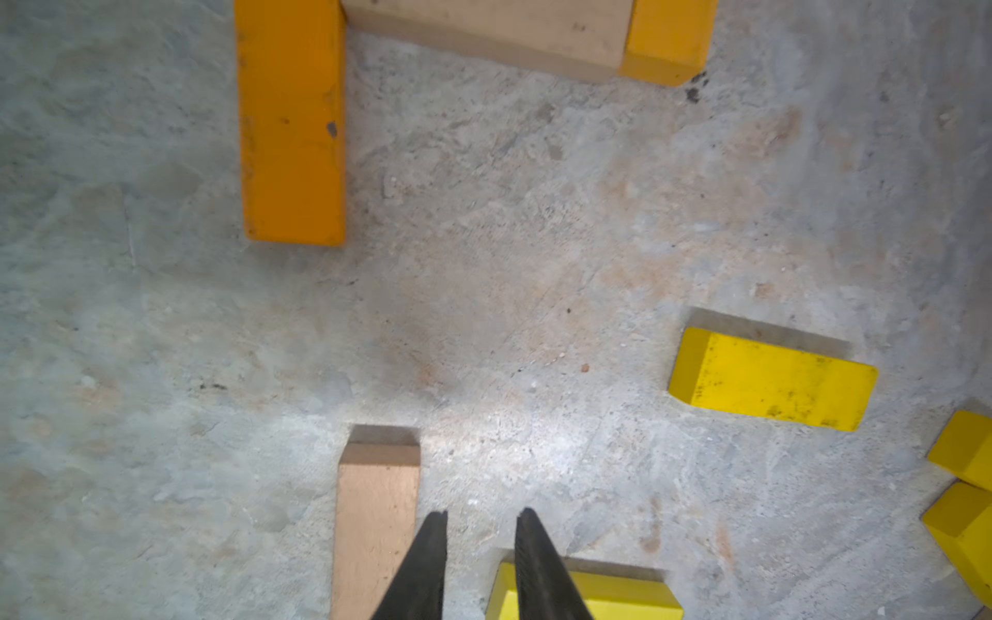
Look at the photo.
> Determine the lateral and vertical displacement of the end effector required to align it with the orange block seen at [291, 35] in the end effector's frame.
55 millimeters to the left, then 113 millimeters up
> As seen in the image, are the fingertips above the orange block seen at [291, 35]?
no
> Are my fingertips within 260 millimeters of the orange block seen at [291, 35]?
yes
